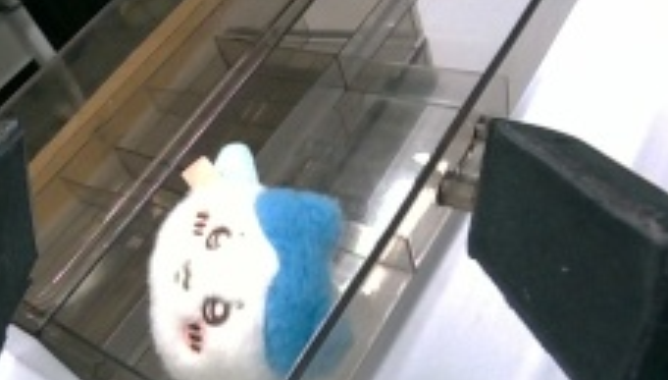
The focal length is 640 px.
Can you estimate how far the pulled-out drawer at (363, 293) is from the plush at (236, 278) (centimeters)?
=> It comes to 3.3 cm.
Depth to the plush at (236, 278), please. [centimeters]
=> The depth is 16.8 cm.
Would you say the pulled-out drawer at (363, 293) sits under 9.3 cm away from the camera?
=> No
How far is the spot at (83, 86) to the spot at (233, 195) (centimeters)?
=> About 17.0 cm apart.
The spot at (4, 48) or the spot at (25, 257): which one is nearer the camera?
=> The spot at (25, 257), by the look of it.
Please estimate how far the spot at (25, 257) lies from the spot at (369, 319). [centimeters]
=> I'd say 10.4 cm.
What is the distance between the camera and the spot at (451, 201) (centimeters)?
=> Looks like 19.7 cm.
